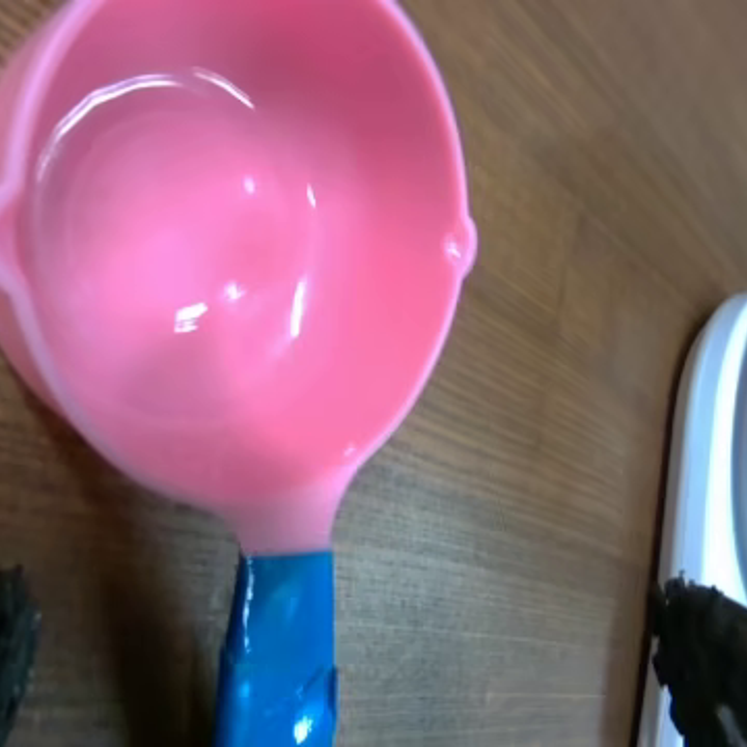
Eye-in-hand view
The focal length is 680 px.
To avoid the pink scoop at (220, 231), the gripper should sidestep right.
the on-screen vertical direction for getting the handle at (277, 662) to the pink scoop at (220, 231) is up
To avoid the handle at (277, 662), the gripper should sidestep right.
